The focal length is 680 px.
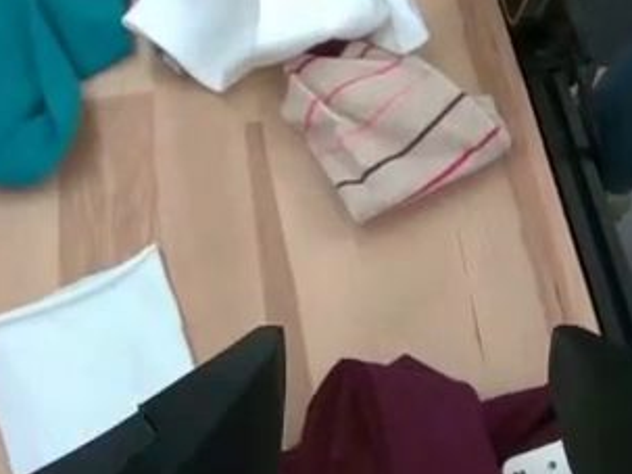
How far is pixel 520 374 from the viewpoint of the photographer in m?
0.279

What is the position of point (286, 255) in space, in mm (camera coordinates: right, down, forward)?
(-13, 9, 305)

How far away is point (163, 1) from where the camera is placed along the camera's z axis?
33.6 cm

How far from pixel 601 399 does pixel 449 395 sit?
0.573ft

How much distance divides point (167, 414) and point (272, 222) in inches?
9.42

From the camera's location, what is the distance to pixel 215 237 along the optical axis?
310mm

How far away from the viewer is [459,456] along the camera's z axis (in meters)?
0.235

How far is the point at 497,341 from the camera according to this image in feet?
0.936

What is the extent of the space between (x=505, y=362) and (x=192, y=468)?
239 mm

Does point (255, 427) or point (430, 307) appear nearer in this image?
point (255, 427)

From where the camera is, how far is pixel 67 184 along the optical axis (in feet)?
1.062

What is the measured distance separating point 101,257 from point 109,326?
34 mm

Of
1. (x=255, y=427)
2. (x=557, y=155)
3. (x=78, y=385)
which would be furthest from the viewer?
(x=557, y=155)

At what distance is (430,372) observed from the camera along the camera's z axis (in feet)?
0.898

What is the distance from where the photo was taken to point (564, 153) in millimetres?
320

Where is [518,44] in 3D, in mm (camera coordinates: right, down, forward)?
(103, -98, 339)

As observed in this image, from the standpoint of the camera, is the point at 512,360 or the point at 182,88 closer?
the point at 512,360

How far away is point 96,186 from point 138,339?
0.079 m

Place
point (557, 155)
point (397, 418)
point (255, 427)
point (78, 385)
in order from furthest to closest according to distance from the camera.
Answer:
point (557, 155) → point (78, 385) → point (397, 418) → point (255, 427)

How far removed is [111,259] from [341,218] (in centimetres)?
10.5

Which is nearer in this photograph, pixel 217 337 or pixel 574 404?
pixel 574 404

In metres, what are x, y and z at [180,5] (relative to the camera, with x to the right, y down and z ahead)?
(-0.067, -0.114, 0.338)

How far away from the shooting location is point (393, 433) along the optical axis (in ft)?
0.765
